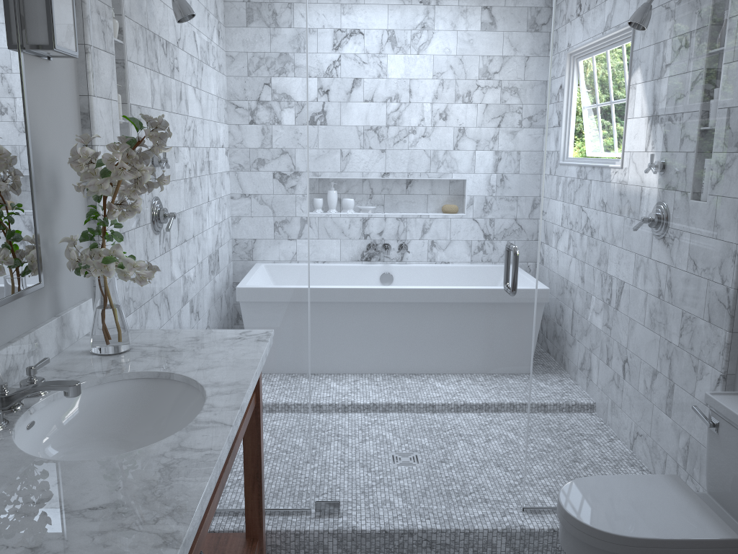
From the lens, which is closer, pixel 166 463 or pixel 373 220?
pixel 166 463

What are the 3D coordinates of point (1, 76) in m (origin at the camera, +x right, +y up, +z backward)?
(-0.92, 0.50, -1.60)

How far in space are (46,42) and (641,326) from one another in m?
4.49

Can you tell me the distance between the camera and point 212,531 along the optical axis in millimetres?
2362

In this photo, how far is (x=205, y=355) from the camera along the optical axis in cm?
194

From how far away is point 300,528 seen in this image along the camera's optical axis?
2.38m

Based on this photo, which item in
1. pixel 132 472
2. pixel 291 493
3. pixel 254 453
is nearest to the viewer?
pixel 132 472

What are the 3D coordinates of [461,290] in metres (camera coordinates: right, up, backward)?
(0.78, -0.11, -5.40)

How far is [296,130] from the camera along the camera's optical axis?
21.6 ft

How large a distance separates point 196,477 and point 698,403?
4347mm

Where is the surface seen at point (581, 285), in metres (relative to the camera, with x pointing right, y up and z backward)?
(1.85, -0.07, -5.56)

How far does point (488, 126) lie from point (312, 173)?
188 centimetres

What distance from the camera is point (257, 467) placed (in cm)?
217

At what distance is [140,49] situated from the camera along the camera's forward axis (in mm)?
5508

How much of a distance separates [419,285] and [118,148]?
14.9 feet

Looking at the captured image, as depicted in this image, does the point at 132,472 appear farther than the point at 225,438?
No

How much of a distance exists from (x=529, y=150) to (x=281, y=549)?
5167 mm

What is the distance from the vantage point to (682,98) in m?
5.32

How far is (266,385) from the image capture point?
17.3ft

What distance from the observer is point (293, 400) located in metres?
5.00

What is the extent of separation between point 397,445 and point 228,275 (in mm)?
2632

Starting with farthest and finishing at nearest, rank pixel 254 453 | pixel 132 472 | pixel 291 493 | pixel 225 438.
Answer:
pixel 291 493, pixel 254 453, pixel 225 438, pixel 132 472

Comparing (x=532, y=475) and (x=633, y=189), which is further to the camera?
(x=633, y=189)
